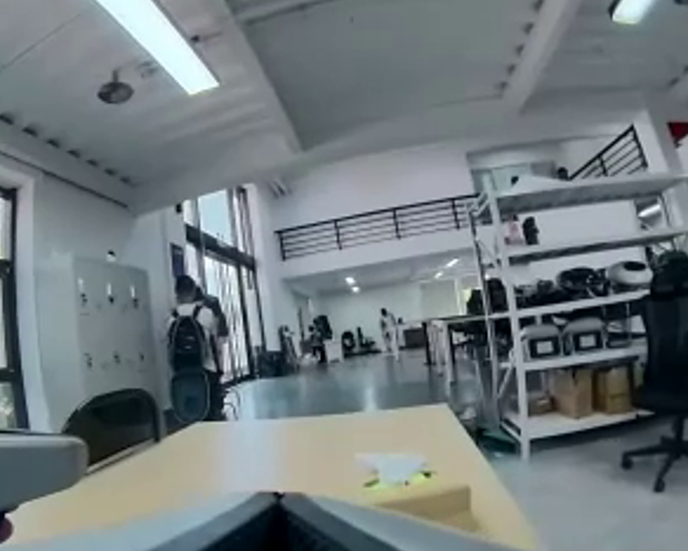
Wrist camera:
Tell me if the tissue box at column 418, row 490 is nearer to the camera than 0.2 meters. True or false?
false
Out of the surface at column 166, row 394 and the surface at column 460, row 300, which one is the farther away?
surface at column 460, row 300
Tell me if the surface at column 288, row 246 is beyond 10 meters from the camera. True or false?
false
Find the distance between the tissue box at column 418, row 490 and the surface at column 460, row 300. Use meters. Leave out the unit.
5.32
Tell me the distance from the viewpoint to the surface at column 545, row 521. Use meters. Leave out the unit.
1.42
